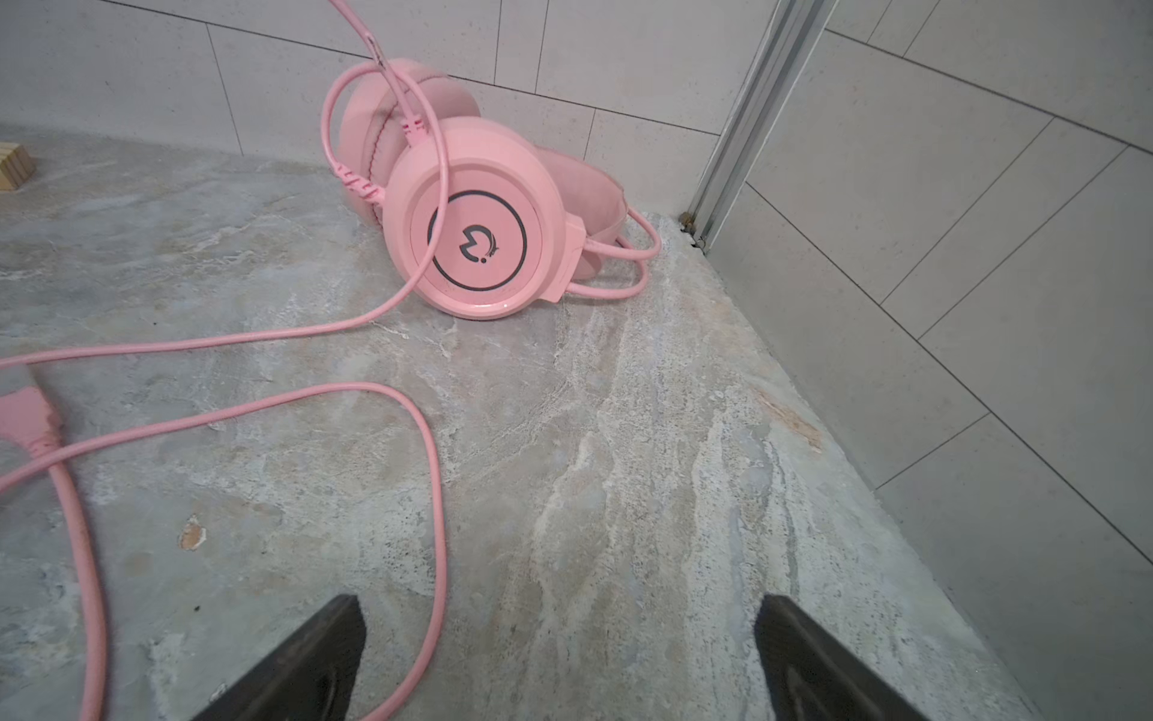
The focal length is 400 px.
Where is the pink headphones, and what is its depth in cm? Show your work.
Position in the image: (534, 216)
Endpoints: (401, 273), (500, 125)
Span in pixels = √((500 − 401)² + (273 − 125)²) = 178 px
True span ≈ 8.9 cm
Distance = focal length × true span / span in pixels = 400 × 8.9 / 178 = 20.0 cm
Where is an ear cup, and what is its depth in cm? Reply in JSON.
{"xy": [370, 146], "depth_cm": 22.6}
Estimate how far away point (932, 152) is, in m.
0.28
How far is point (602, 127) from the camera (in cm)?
40.1
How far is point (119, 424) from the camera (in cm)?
17.1
